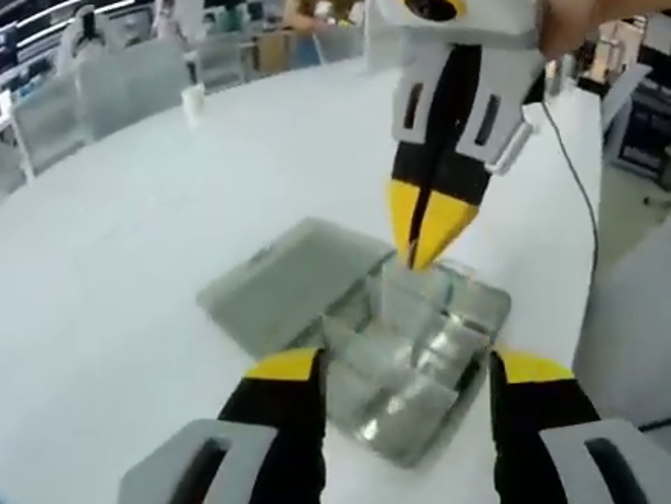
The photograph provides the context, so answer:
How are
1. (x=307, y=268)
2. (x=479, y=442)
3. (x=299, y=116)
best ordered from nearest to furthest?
(x=479, y=442)
(x=307, y=268)
(x=299, y=116)

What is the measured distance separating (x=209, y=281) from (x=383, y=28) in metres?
1.18

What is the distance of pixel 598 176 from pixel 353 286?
0.56 meters

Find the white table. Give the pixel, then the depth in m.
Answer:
(130,255), 0.380 m

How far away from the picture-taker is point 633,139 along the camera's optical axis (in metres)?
1.66

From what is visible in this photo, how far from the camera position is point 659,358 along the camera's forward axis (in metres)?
0.16

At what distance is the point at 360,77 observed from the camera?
3.503ft

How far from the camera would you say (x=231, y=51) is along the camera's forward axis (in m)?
2.37

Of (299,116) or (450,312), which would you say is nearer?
(450,312)

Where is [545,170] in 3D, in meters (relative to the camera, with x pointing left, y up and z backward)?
(-0.383, 0.146, -0.492)

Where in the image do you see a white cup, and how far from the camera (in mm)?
(189, 103), 786 mm

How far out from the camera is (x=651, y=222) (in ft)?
4.38

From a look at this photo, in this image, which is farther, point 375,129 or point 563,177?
point 375,129

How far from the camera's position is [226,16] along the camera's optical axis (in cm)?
292.9

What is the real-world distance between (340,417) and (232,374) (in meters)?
0.10

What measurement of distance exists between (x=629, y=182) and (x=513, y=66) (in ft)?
8.93

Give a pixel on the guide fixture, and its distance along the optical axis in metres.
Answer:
(397,393), 0.235 metres

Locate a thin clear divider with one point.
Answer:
(427, 303)

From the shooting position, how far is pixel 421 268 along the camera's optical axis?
6.81 inches

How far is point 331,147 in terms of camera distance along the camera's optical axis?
57.8 cm

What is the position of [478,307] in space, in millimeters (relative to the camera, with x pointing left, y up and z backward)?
(-119, -50, -254)
